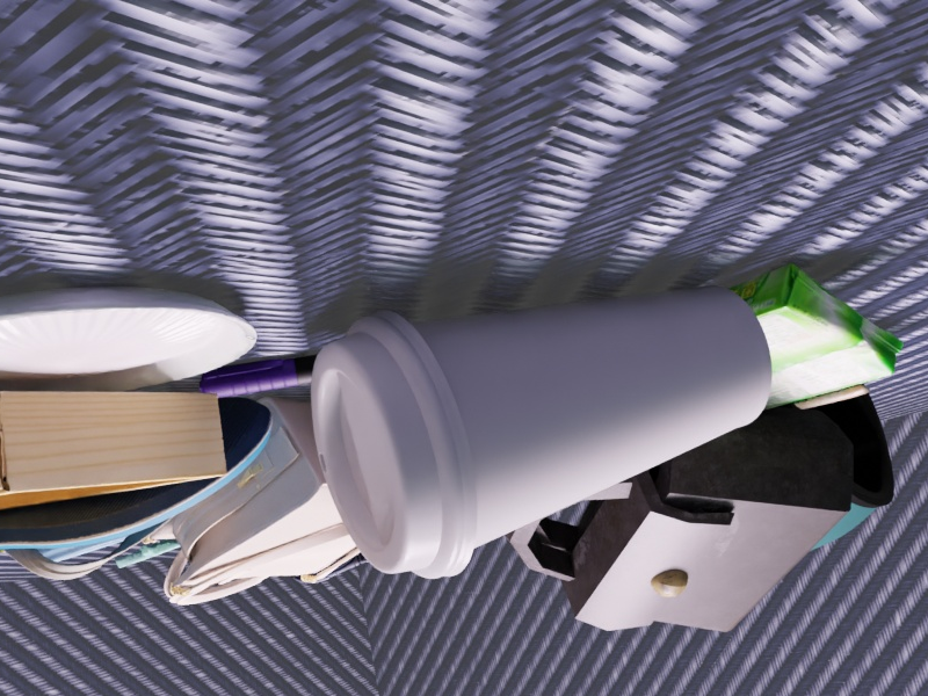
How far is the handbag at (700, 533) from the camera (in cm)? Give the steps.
Edge pixels: (533, 570), (838, 428)
Real size: about 23.0 cm
Apparent size = sqrt((838 - 533)^2 + (570 - 428)^2) = 336 px
Focal length: about 1060 px
Distance from the camera = focal length * real size / apparent size = 1060 * 23.0 / 336 = 72.6 cm
